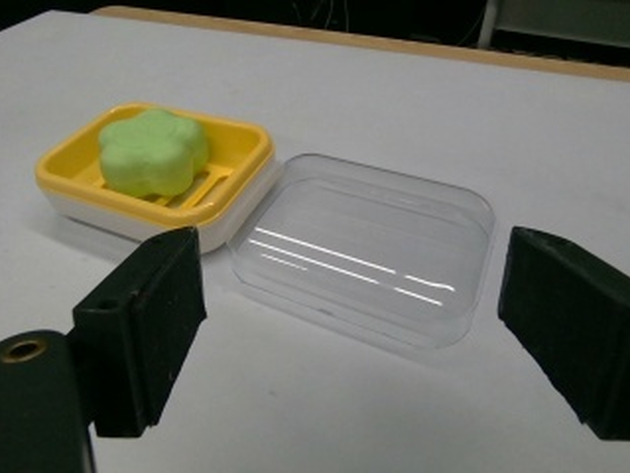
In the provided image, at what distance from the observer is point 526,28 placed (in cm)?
149.1

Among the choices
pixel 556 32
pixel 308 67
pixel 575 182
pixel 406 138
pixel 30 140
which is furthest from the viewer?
pixel 556 32

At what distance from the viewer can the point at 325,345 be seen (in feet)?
0.66

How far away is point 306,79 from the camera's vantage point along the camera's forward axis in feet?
1.27

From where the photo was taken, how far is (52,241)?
25.8 centimetres

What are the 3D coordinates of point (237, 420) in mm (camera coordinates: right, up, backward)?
(-32, -77, -178)

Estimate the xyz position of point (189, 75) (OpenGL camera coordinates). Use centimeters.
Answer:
(-11.9, 15.3, -40.7)

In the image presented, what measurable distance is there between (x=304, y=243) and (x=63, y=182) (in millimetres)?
140

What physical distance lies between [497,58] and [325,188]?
292 millimetres

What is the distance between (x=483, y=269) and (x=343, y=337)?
0.09m

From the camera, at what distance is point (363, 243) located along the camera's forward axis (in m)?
0.24

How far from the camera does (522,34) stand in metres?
1.55

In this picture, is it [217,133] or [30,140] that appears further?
[30,140]

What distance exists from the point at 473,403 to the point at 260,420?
0.09 m

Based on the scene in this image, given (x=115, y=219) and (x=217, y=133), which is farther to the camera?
(x=217, y=133)

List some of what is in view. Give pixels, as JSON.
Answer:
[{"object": "clear lid", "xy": [367, 245]}]

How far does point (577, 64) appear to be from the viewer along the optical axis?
41.9 cm

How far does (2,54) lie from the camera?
0.47 m
